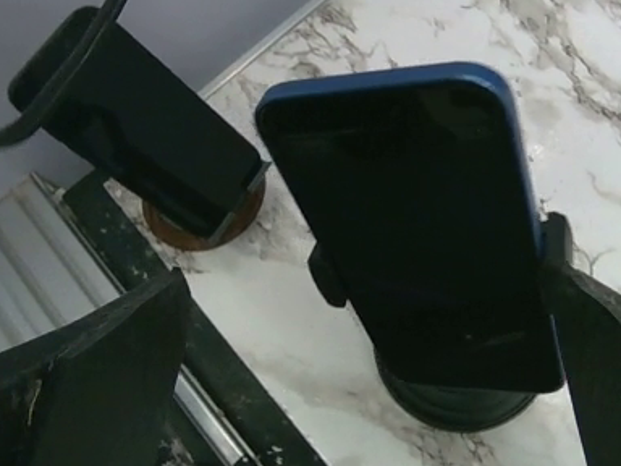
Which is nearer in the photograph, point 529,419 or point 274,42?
point 529,419

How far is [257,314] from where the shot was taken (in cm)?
44.1

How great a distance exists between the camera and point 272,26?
1.848 feet

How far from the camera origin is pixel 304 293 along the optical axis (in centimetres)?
43.8

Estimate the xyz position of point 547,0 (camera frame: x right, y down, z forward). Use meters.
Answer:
(0.186, -0.183, 0.472)

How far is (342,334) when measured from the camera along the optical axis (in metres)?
0.422

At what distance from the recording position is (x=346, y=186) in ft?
0.589

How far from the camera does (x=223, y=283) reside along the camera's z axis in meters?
0.456

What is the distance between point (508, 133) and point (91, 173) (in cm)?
45.2

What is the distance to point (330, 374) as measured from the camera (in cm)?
41.4

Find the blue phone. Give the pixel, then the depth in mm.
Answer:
[408, 201], 176 mm

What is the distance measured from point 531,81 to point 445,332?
0.297 meters

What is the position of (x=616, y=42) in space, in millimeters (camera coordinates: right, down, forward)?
(229, -142, 444)

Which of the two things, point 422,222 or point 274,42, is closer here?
point 422,222

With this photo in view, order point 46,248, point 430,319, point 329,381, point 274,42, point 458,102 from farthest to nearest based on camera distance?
point 274,42 → point 46,248 → point 329,381 → point 430,319 → point 458,102

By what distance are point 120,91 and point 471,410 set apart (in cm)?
27.4

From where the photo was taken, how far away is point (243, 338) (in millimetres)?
438

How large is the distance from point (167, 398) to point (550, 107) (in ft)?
1.248
